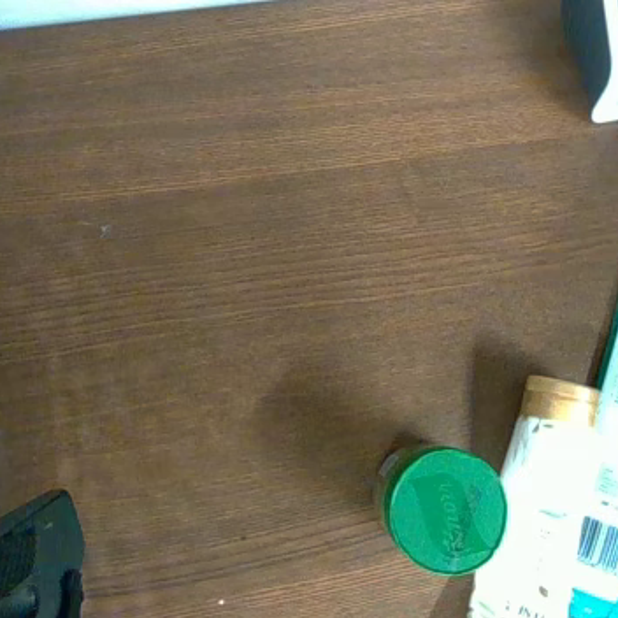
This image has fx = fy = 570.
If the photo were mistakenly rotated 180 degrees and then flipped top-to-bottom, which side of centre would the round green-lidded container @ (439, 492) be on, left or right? Left
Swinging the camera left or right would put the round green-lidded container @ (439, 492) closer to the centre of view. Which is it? Right
